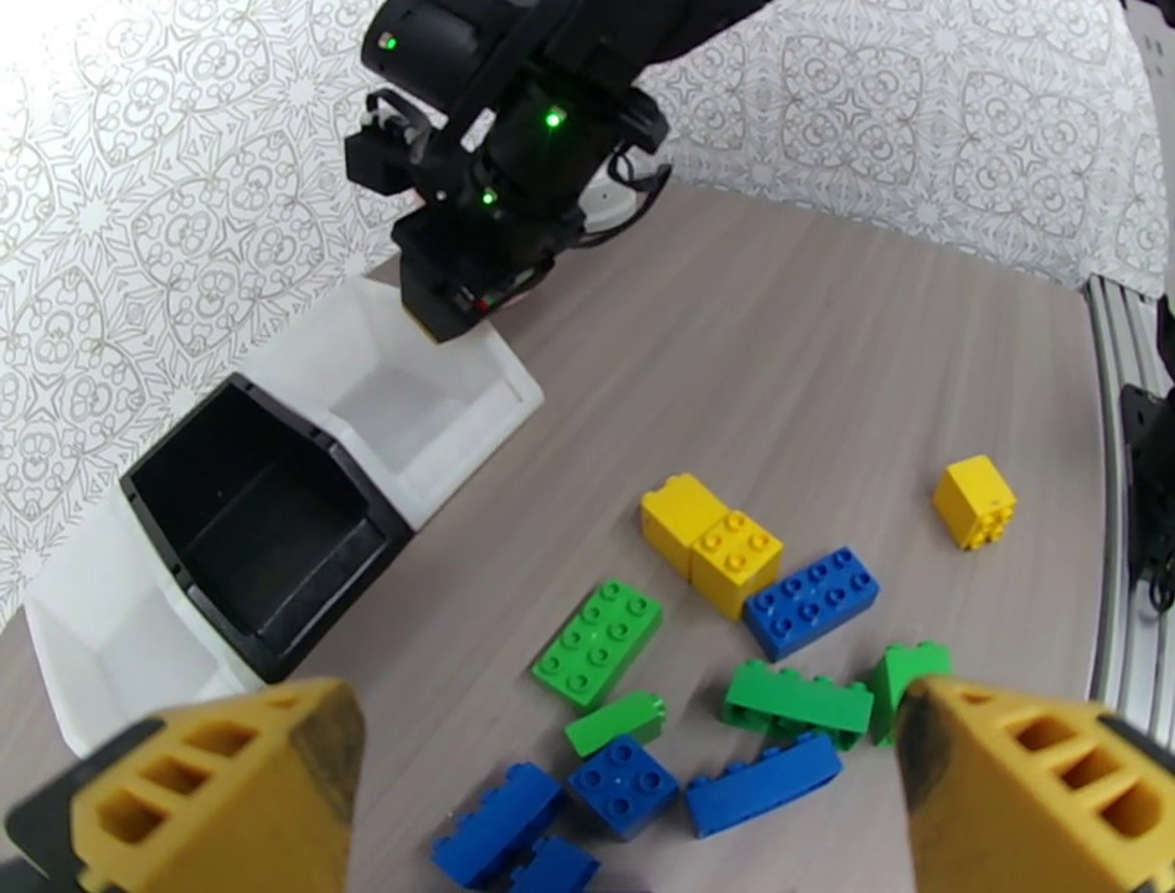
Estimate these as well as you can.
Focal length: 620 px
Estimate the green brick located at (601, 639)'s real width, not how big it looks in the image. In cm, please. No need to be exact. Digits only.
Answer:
4
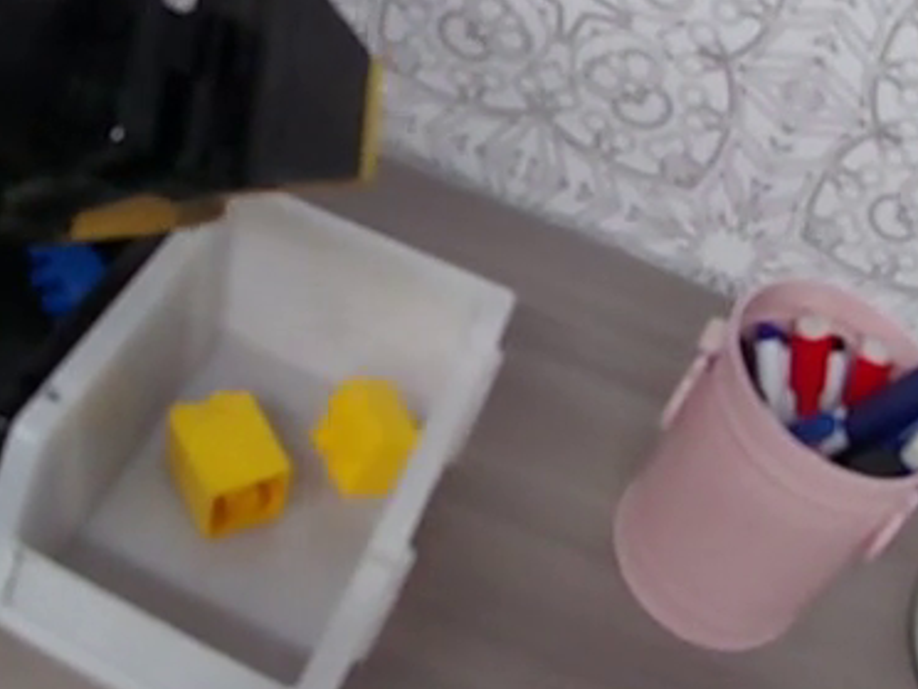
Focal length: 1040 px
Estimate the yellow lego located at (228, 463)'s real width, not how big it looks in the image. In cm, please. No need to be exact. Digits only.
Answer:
4
